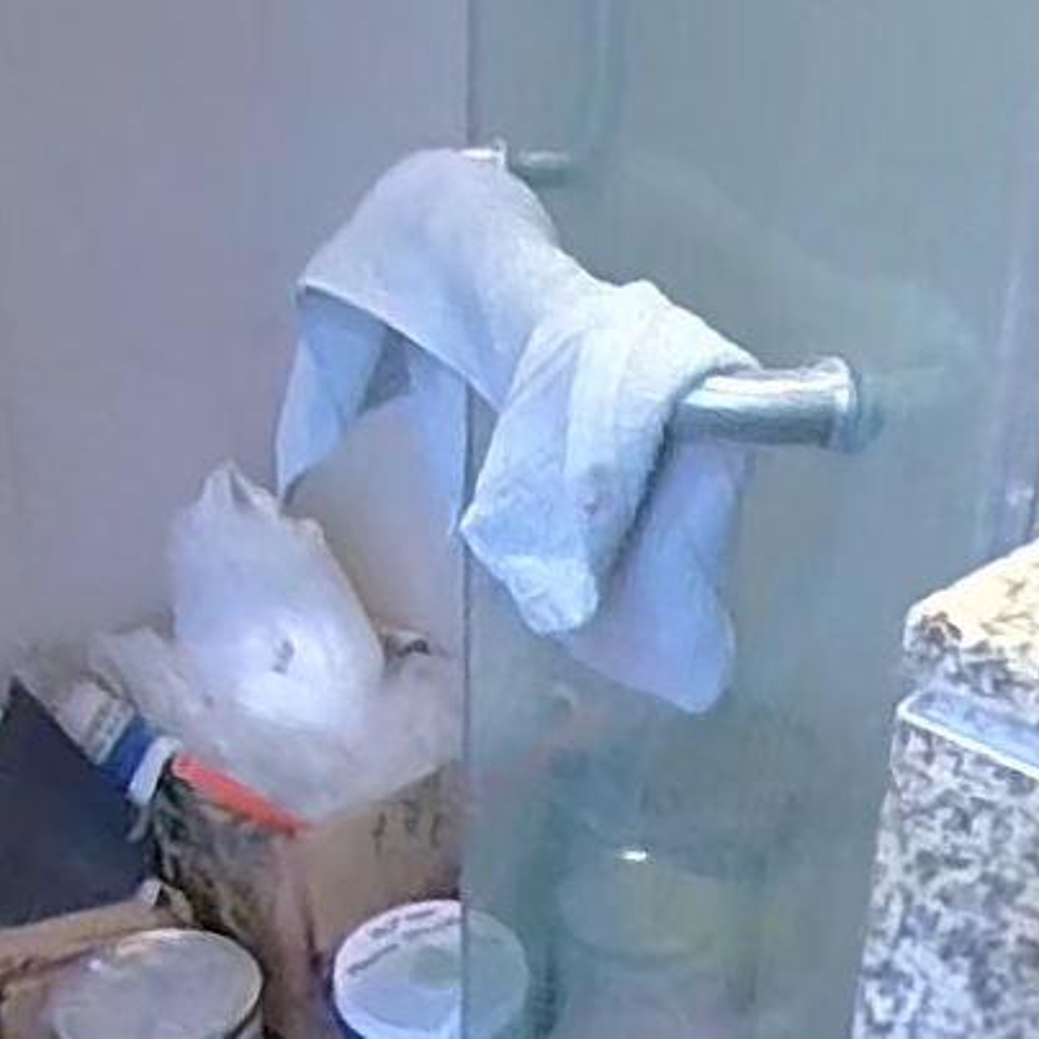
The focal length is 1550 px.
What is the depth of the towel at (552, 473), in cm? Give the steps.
Opposite edges: (300, 275), (737, 519)
Real span: about 22.1 cm
Span in the image = sqrt((737 - 300)^2 + (519 - 275)^2) = 501 px
Depth = focal length * real span / span in the image = 1550 * 22.1 / 501 = 68.4 cm
